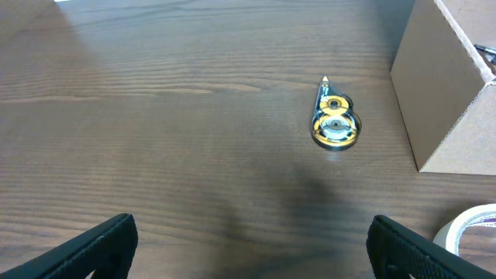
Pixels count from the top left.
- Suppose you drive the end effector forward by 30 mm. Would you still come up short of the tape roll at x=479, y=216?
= Yes
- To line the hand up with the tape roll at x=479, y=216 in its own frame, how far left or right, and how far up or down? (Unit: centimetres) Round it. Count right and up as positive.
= [16, -5]
